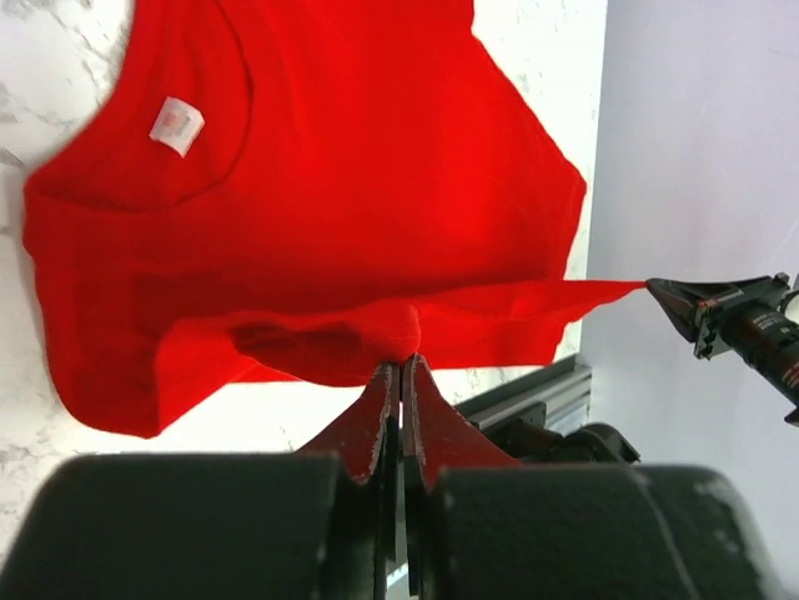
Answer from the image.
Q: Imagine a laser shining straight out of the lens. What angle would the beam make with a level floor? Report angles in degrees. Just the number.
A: 40
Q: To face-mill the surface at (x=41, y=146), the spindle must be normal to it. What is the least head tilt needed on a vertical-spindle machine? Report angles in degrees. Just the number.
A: 0
